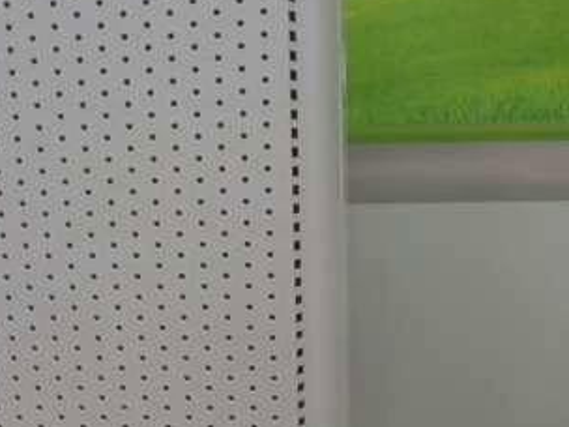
What's the depth of the surface at [393, 220] in this frame? Tell me briefly.
=> Approximately 104.3 centimetres.
is the camera less than 40 centimetres away from the surface at [229, 336]
(Y/N)
=> N.
Tell me the distance between the surface at [229, 336] and the surface at [388, 279]. Tell me briefly.
=> About 53.2 centimetres, straight-line.
